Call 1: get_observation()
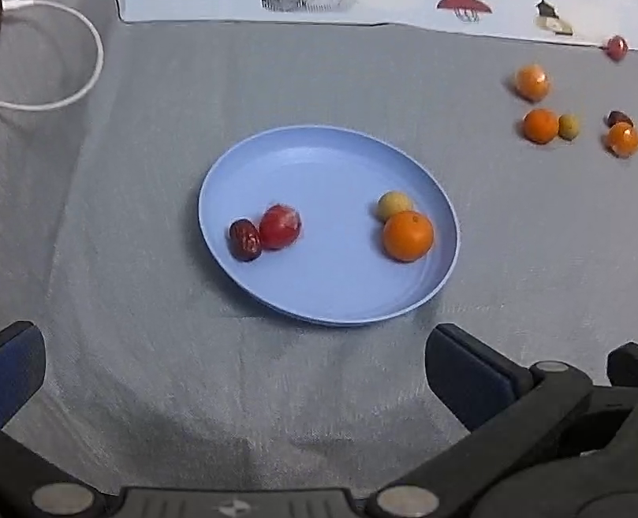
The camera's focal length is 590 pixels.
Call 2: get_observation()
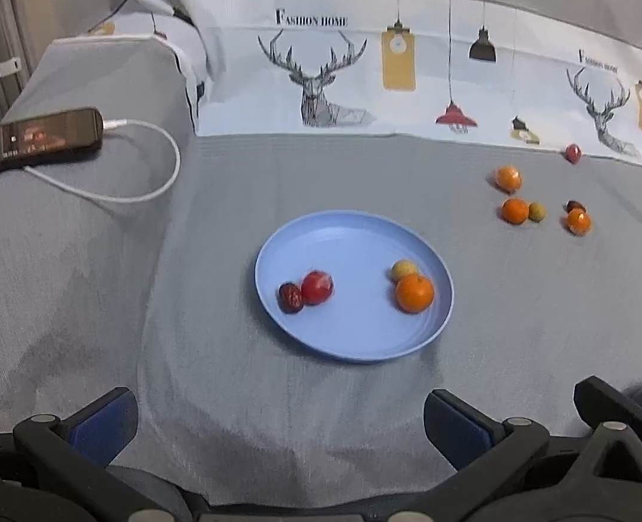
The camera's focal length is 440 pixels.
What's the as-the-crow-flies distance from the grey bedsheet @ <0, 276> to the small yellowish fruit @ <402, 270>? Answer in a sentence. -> From the grey bedsheet @ <0, 276> to the small yellowish fruit @ <402, 270> it is 36.4 cm.
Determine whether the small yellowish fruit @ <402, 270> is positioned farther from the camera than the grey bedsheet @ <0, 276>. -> Yes
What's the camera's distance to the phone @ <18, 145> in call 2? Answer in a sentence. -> The phone @ <18, 145> in call 2 lies at roughly 30.4 cm from the camera.
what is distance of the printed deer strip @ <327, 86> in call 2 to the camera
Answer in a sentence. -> Seen from the camera, the printed deer strip @ <327, 86> in call 2 lies at a depth of 72.9 cm.
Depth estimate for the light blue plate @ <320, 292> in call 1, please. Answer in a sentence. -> The distance between the camera and the light blue plate @ <320, 292> in call 1 comes out to 41.7 cm.
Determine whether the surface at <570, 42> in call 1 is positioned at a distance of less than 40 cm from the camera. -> No
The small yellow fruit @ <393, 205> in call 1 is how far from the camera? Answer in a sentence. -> The camera depth at the small yellow fruit @ <393, 205> in call 1 is 45.7 cm.
